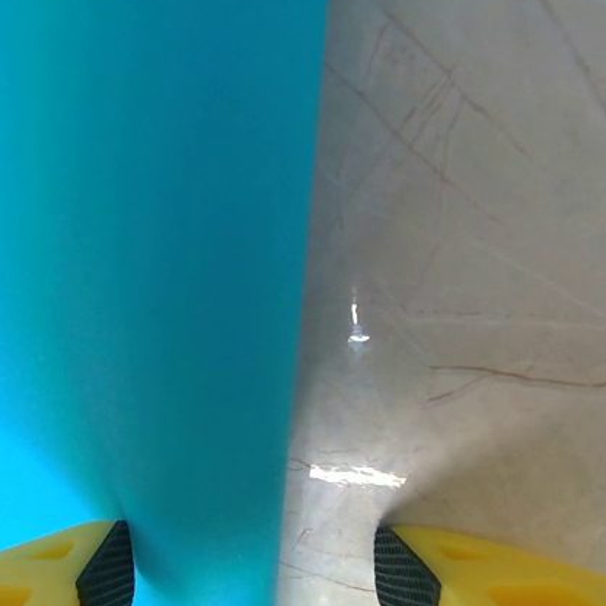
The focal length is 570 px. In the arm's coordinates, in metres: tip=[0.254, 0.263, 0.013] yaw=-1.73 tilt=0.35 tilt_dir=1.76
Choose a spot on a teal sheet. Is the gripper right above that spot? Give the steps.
Teal sheet: at (48, 178)
Where the gripper would land: (264, 528)
Error right in the image ≈ -0.028 m
Error up in the image ≈ 0.058 m
Image right, in the arm's axes = (cos(yaw), sin(yaw)) = (cos(-1.73), sin(-1.73)) = (-0.159, -0.987)
Image up, in the arm's axes = (-sin(yaw), cos(yaw)) = (0.987, -0.159)
Move = error right × image right + error up × image up = -0.028 × (-0.159, -0.987) + 0.058 × (0.987, -0.159) = (0.062, 0.018) m
New position = tip + move = (0.254, 0.263) + (0.062, 0.018) = (0.316, 0.281) m
Length of the move = √(0.062² + 0.018²) = 0.065 m
Lined up (within 0.02 m)? 0.065 ≥ 0.02, so no
